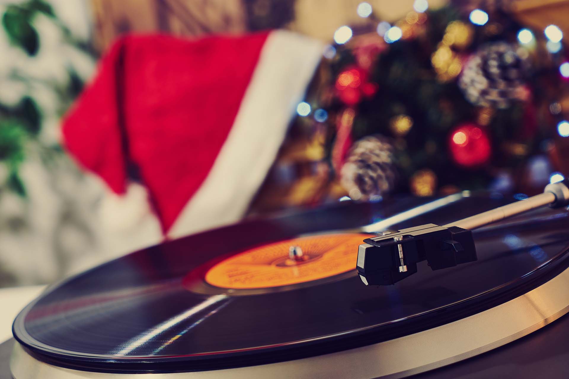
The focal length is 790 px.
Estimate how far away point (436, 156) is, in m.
0.785
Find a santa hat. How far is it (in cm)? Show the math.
Location: (191, 121)
Edge pixels: (88, 169), (320, 56)
Span in pixels = √((320 - 88)² + (169 - 56)²) = 258 px
Actual span ≈ 29.2 cm
Depth = focal length × actual span / span in pixels = 790 × 29.2 / 258 = 89.4 cm
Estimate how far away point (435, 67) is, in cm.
78.8
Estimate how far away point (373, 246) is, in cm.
42.3
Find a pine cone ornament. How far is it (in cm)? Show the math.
Location: (494, 75)
Edge pixels: (466, 99), (525, 50)
Span in pixels = √((525 - 466)² + (99 - 50)²) = 77 px
Actual span ≈ 7.0 cm
Depth = focal length × actual span / span in pixels = 790 × 7.0 / 77 = 71.8 cm
